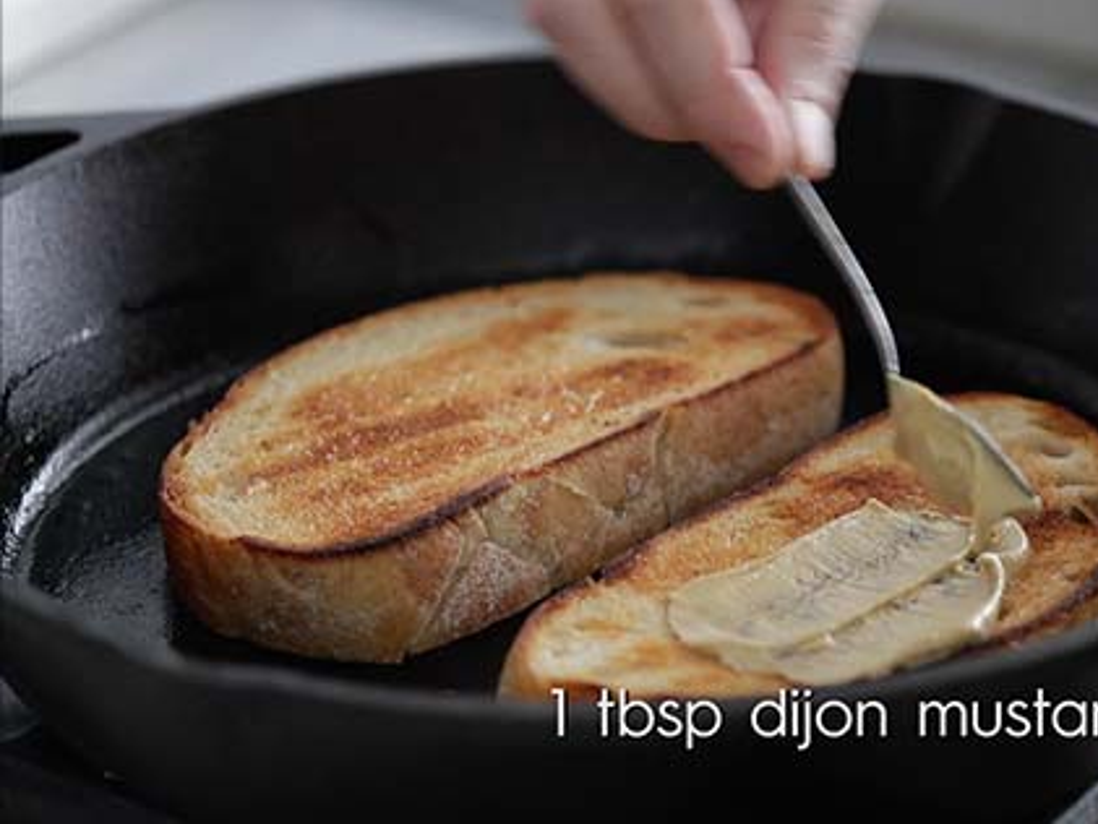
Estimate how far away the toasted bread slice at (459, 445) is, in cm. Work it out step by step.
Edges: (171, 574), (828, 312)
True span ≈ 12.5 cm
Apparent span = √((828 − 171)² + (574 − 312)²) = 707 px
Focal length ≈ 3690 px
Depth = focal length × true span / apparent span = 3690 × 12.5 / 707 = 65.2 cm
